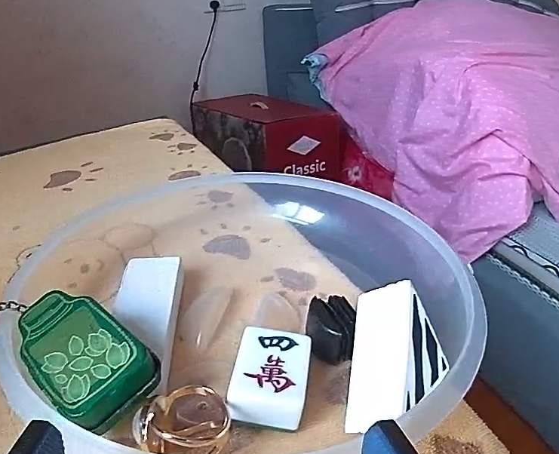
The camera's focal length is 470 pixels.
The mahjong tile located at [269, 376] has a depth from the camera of 17.1 cm.
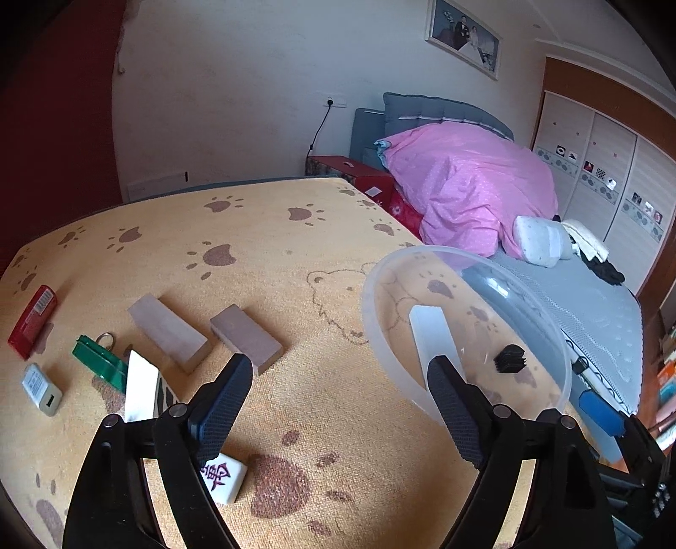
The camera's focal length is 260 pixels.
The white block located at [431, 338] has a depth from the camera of 20.7 cm.
